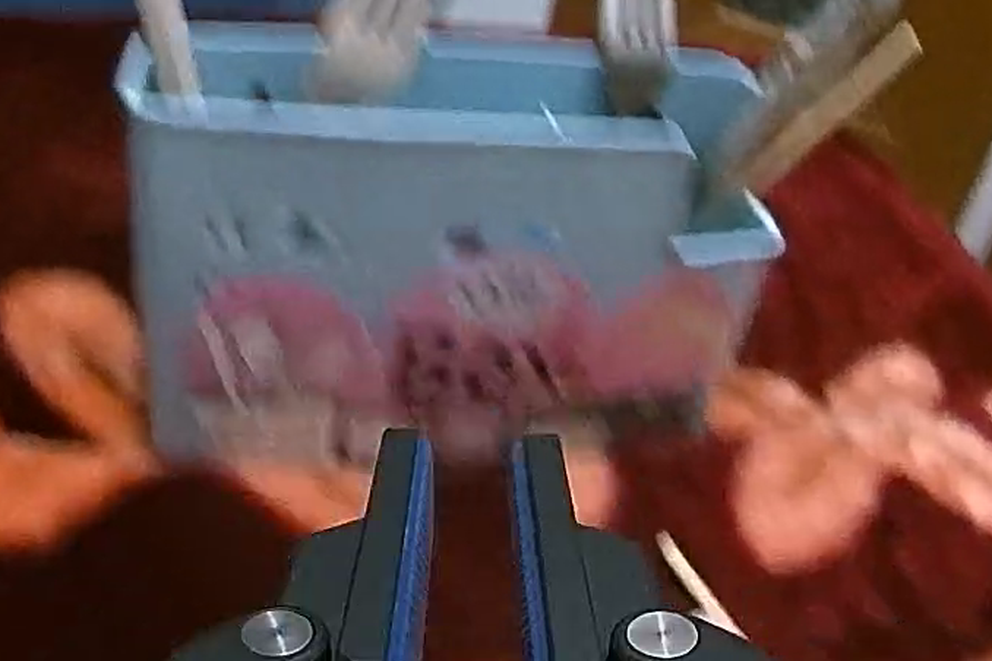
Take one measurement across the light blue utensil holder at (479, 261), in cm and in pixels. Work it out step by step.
Physical span ≈ 12.6 cm
Edge pixels: (444, 37), (459, 454)
Span in the image = √((459 − 444)² + (454 − 37)²) = 417 px
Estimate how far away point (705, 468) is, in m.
0.281
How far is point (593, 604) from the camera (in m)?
0.084
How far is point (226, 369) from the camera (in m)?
0.238
